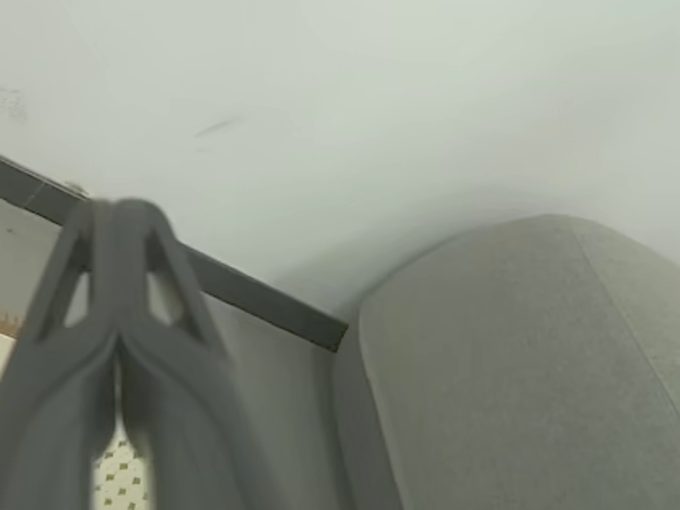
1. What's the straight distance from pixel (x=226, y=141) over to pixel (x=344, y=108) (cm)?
10.7
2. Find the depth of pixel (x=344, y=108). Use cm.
71.1
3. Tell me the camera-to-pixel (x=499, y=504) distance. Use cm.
63.6
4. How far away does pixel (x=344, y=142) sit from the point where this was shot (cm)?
73.8
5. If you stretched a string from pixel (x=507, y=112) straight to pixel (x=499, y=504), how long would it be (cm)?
32.7
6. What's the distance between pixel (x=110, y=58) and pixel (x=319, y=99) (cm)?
18.5
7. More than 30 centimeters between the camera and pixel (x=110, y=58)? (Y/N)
Y
